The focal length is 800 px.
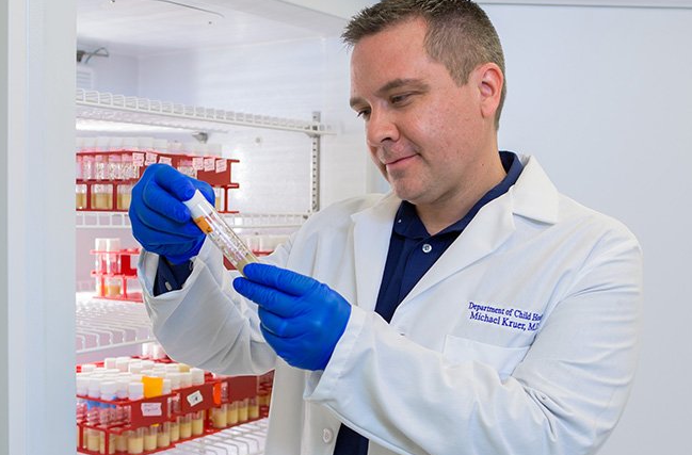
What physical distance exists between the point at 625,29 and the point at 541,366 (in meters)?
1.22

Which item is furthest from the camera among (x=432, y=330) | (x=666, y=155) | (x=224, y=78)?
(x=224, y=78)

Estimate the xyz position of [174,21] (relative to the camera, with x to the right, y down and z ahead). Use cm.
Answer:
(-51, -61, 235)

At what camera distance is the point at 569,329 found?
1359 mm

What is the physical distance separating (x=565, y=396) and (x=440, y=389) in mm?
228

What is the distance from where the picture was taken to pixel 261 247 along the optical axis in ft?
8.40

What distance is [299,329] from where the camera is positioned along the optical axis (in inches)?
47.4

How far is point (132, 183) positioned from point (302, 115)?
2.00 feet

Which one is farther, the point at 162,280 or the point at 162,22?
the point at 162,22

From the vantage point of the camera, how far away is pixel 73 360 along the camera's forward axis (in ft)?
4.78

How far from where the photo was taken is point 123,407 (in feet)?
7.11

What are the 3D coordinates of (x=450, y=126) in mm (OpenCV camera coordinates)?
(196, -190, 1496)

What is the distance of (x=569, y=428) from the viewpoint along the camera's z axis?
131 cm

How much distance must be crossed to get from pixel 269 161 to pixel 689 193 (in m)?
1.30

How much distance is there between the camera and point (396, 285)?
160 cm

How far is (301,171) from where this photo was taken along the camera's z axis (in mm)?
2566

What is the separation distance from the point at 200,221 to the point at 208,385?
1083 millimetres

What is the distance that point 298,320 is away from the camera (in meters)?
1.20

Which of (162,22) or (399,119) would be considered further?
(162,22)

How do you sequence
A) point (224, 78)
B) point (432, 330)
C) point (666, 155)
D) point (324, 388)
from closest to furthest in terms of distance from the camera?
point (324, 388) → point (432, 330) → point (666, 155) → point (224, 78)

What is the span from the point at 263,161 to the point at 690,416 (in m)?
1.51

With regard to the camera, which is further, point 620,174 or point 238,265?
point 620,174

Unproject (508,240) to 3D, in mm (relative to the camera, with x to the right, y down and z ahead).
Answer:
(315, 25, 1547)
